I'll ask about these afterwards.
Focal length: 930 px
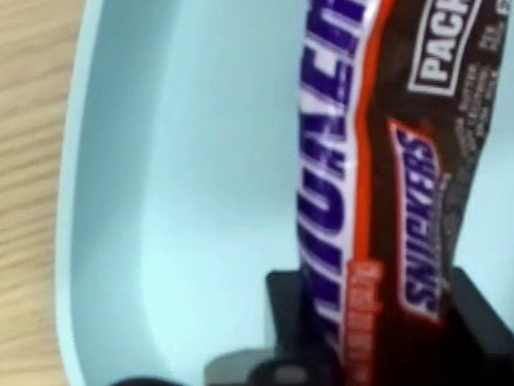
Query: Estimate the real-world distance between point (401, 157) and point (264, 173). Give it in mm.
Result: approx 89 millimeters
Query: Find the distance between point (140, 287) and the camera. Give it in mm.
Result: About 231 millimeters from the camera.
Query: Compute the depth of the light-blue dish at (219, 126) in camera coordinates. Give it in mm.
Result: About 227 millimeters.
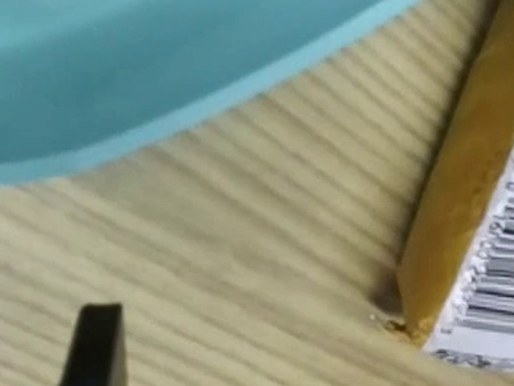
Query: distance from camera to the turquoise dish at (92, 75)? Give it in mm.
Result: Somewhere near 168 millimeters.
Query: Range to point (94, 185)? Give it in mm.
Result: Somewhere near 192 millimeters.
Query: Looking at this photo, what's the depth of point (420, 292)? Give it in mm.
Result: Estimated at 208 millimeters.
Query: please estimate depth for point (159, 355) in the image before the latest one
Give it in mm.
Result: Estimated at 233 millimeters.
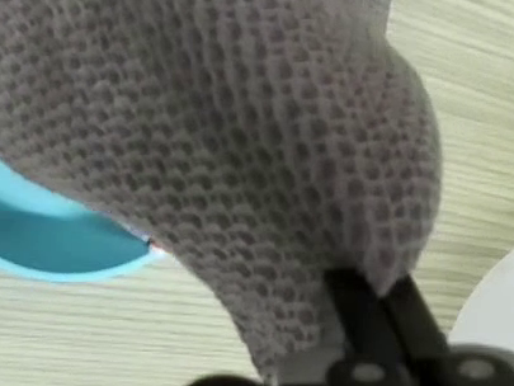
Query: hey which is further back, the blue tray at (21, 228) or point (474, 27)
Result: Looks like point (474, 27).
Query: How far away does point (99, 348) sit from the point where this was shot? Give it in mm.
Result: It's about 415 millimeters away.
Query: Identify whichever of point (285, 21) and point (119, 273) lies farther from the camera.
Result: My answer is point (119, 273).
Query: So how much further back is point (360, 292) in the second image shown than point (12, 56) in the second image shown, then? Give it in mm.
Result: Point (360, 292) in the second image shown sits 54 millimeters further back.
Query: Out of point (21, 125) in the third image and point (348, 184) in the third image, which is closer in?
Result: Point (348, 184) in the third image is closer.
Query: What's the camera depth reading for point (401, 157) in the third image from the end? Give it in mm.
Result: 141 millimeters from the camera.
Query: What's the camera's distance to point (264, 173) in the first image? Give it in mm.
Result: Depth: 228 millimeters.
